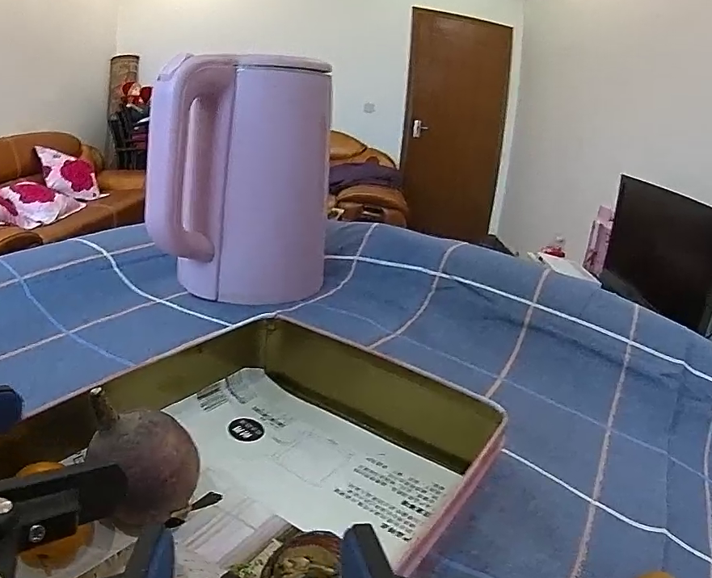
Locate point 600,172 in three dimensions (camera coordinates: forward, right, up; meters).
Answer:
(2.453, 1.351, 0.700)

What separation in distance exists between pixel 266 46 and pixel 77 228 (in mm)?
2580

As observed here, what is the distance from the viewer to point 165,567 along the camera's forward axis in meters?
0.089

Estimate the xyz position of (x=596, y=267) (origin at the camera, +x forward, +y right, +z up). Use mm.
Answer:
(2166, 1142, 158)

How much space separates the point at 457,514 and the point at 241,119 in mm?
316

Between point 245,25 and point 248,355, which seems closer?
point 248,355

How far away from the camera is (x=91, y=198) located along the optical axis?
103.82 inches

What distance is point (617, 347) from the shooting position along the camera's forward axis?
358 millimetres

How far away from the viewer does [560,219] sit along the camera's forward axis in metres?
2.971

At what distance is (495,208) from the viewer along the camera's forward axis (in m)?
4.356

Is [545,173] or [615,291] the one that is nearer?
[615,291]

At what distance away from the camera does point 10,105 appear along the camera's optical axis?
259.3 cm

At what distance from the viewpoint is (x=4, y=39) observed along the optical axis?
240.8 centimetres

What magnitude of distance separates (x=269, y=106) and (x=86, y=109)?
158.40 inches

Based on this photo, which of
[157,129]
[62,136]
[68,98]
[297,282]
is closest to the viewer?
[157,129]

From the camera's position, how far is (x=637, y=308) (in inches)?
15.04

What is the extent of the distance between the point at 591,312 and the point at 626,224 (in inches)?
69.39
